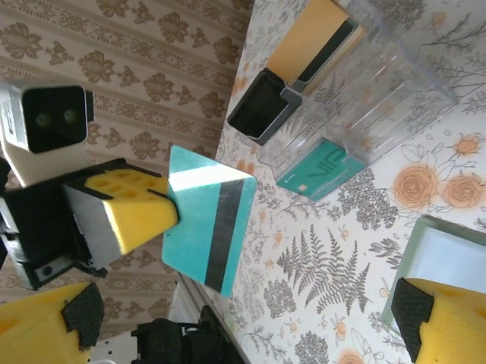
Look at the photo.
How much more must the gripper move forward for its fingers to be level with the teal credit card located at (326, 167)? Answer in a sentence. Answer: Projected onto the approach axis, the distance from the fingertips to the teal credit card located at (326, 167) comes to 0.237 m.
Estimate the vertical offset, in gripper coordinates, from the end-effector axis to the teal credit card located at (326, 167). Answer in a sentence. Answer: The TCP, moving up or down in the tool frame to center on the teal credit card located at (326, 167), needs to go 0.054 m down.
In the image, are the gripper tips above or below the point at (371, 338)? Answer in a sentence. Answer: In the image, the gripper tips are above the point at (371, 338).
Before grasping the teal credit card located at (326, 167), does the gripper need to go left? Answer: No.
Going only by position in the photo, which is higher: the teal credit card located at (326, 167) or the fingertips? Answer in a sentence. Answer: In the photo, the teal credit card located at (326, 167) appears higher than the fingertips.
